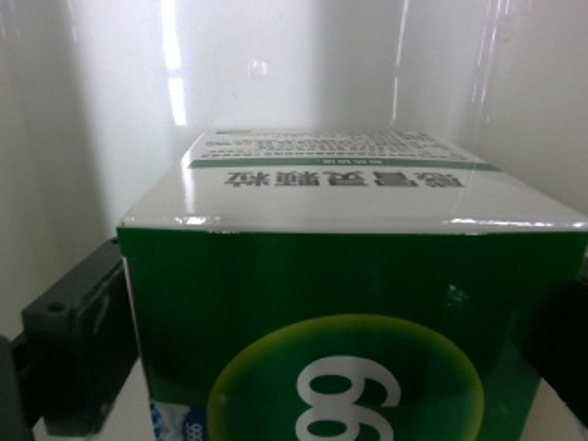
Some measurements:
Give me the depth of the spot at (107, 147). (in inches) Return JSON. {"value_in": 5.3}
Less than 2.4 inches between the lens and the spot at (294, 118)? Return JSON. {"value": false}
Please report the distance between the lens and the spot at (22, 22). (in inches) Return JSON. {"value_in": 4.7}
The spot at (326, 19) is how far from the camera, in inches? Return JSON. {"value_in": 4.9}
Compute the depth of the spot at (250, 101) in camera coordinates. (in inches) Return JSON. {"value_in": 5.2}
